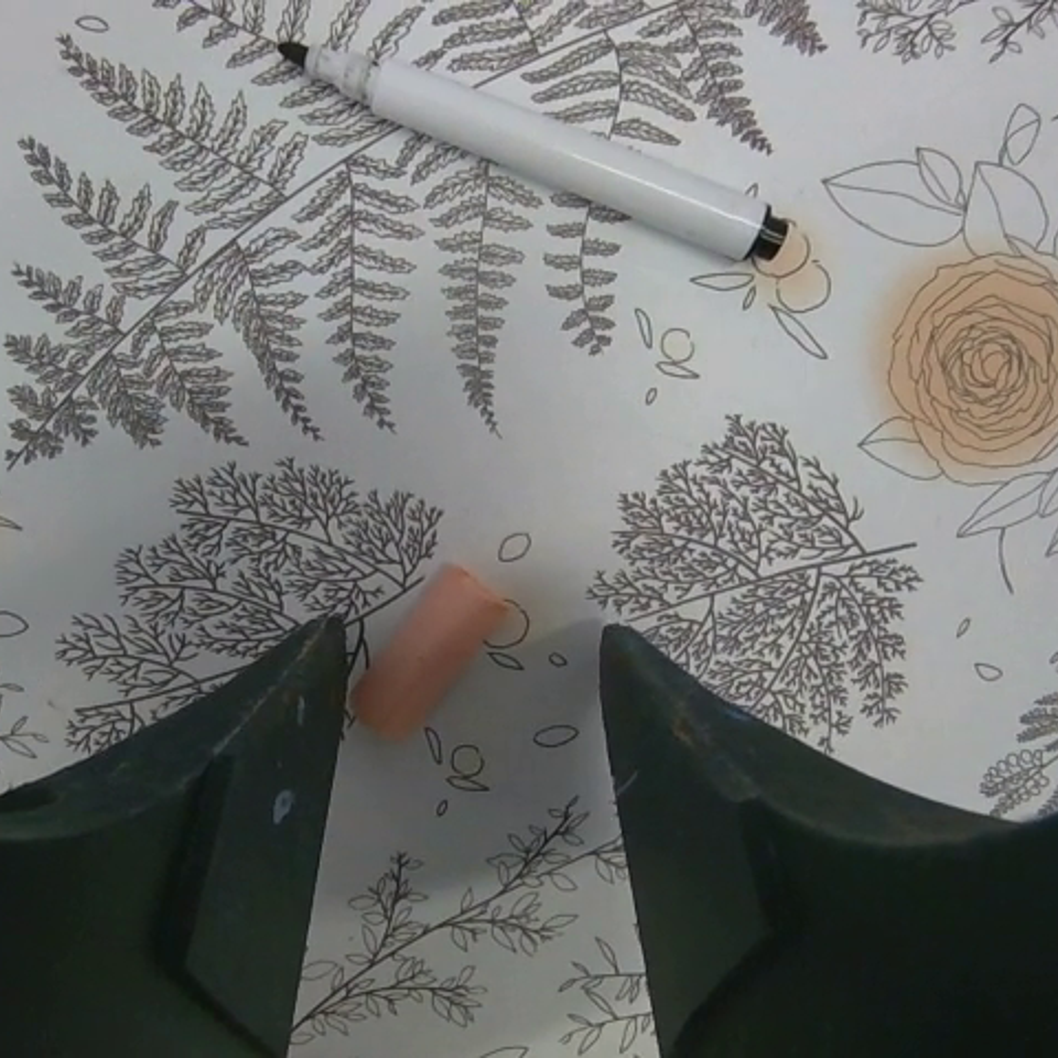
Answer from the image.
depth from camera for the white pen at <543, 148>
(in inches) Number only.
5.6
